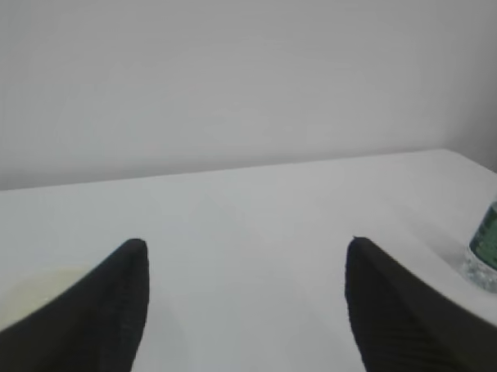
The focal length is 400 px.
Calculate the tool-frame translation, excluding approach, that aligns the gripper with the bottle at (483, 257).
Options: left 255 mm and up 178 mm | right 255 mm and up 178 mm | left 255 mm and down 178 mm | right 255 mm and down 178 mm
right 255 mm and down 178 mm

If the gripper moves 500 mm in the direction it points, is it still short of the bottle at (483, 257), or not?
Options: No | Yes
No

